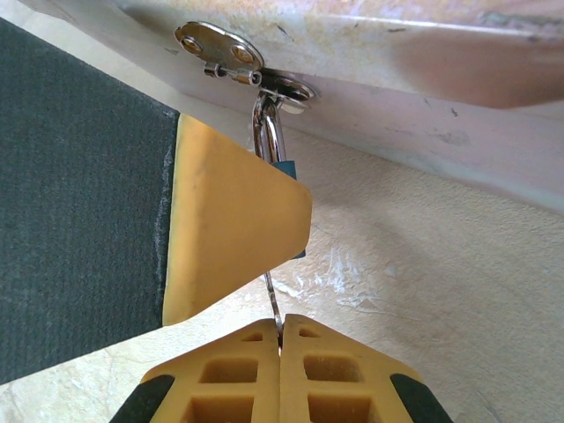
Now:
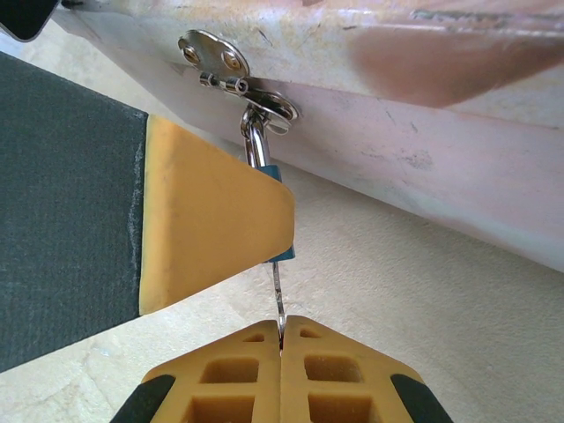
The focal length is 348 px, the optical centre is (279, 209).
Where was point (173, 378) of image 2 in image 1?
on the gripper
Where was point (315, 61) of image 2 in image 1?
moved
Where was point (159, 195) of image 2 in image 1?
moved
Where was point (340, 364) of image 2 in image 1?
on the gripper
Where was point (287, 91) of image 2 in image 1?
moved
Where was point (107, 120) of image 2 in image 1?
moved
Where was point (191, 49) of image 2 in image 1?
moved
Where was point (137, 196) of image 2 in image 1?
moved
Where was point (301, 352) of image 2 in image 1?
on the gripper
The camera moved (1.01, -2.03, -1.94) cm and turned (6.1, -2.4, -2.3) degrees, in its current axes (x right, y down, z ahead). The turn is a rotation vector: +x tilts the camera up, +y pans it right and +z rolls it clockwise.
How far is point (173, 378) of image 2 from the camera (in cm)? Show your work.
In image 1: it moves with the camera, so can't triangulate
Depth by eye ≈ 6.3 cm
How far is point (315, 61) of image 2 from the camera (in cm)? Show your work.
In image 1: it moved, so can't triangulate
Depth by eye ≈ 6.5 cm
